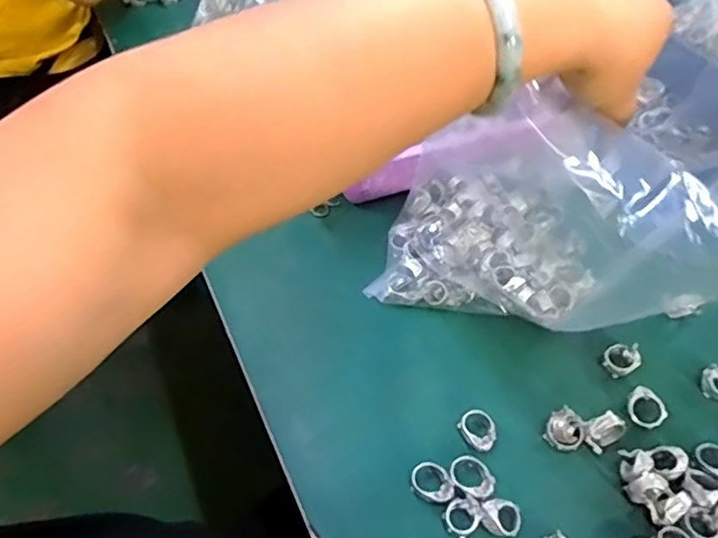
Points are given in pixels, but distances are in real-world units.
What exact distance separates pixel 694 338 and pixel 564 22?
36.0cm

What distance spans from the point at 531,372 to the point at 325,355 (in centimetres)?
17.1

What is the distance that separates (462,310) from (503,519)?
0.18 m

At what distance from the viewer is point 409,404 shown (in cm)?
47.2

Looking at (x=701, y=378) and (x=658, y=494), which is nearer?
(x=658, y=494)

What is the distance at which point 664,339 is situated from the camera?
20.13 inches

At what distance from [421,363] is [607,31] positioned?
30.1cm

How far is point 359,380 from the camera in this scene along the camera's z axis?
0.48m

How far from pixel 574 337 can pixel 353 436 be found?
0.680 feet

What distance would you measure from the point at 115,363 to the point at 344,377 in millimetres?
975

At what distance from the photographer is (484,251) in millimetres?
520

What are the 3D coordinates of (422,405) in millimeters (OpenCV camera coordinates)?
(51, 110, 471)

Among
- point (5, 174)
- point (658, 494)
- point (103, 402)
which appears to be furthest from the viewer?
point (103, 402)

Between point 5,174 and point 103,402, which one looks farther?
point 103,402

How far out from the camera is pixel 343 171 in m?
0.24

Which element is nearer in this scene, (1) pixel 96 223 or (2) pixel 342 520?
(1) pixel 96 223

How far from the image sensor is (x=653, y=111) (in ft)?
2.23

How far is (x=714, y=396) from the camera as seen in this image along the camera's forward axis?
473mm

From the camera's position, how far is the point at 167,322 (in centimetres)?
131.1

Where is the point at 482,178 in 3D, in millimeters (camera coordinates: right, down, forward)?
(119, -88, 569)

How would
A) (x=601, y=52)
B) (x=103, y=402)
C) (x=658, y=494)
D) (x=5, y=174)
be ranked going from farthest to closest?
(x=103, y=402)
(x=658, y=494)
(x=601, y=52)
(x=5, y=174)

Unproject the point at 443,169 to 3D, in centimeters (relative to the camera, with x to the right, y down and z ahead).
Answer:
(8.0, -9.6, 56.3)

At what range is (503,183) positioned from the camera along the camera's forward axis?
572 mm
